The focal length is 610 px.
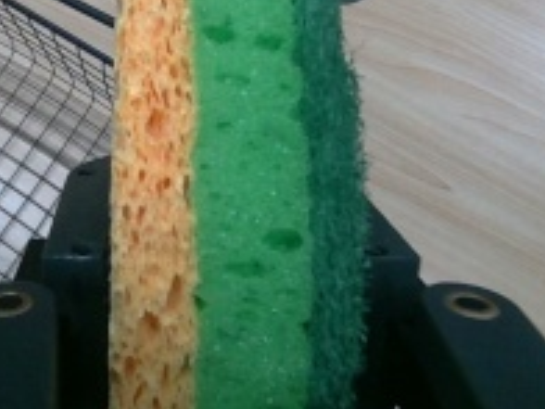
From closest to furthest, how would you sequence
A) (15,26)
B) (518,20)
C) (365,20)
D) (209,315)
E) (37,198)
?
(209,315), (37,198), (15,26), (365,20), (518,20)

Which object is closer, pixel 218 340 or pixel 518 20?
pixel 218 340

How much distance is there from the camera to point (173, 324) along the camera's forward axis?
61 millimetres

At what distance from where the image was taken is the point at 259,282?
62mm

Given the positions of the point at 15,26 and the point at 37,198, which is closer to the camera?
the point at 37,198

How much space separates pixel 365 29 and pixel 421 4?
0.042 metres

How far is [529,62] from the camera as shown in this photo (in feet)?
1.286

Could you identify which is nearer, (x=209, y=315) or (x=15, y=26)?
(x=209, y=315)

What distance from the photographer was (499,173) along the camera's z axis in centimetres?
36.2

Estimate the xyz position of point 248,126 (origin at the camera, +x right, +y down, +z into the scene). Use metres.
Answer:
(-0.003, -0.008, 0.063)

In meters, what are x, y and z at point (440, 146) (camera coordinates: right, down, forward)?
(0.090, -0.033, 0.359)

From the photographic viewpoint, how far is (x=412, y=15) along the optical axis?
384mm

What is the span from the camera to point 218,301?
0.200 feet

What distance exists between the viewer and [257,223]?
6.2 cm

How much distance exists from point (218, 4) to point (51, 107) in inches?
10.62

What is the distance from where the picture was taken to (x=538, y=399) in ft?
0.206

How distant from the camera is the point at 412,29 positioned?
381 millimetres

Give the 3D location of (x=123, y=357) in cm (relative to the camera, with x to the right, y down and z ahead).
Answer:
(-1.6, 1.6, 6.3)

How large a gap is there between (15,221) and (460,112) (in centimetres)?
25.4

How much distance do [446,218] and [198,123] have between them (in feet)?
0.983

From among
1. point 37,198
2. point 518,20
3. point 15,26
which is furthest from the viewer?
point 518,20

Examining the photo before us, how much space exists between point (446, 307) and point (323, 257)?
21 mm
